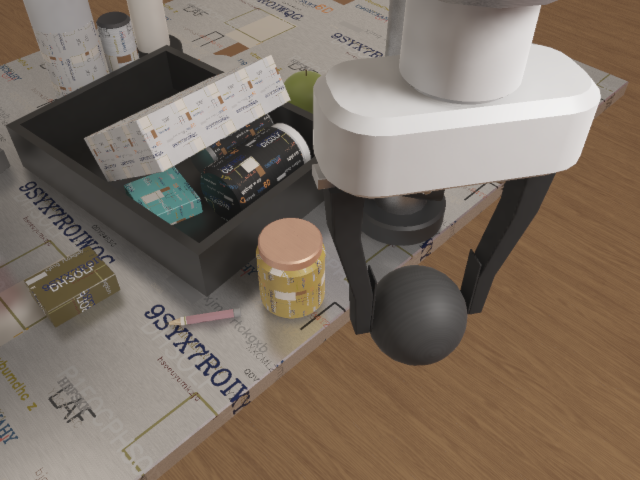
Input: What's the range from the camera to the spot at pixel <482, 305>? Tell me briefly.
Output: Around 13.9 inches.
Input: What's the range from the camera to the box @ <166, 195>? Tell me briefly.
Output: Around 33.5 inches.
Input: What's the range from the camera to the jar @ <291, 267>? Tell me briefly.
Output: Around 26.7 inches.
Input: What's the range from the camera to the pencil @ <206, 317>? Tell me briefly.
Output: Around 28.9 inches.
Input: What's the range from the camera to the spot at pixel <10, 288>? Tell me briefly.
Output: Around 30.5 inches.
